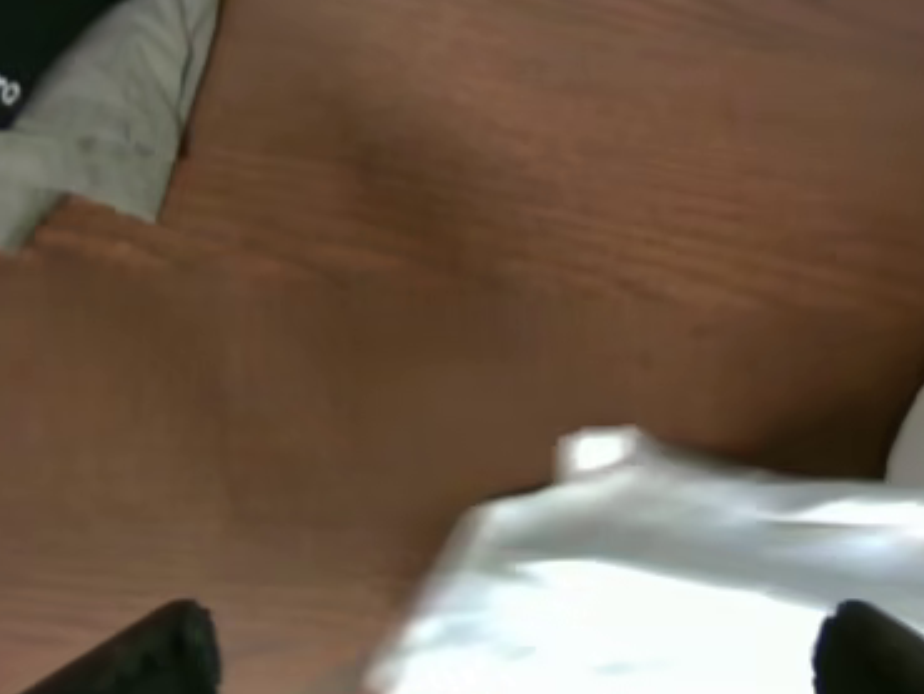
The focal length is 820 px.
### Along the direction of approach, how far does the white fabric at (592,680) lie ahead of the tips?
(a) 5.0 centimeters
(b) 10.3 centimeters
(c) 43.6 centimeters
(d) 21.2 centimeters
d

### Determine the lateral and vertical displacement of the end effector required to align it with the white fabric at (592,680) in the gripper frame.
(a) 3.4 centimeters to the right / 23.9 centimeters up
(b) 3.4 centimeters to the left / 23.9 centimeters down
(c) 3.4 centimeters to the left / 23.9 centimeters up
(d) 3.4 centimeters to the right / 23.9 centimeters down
d

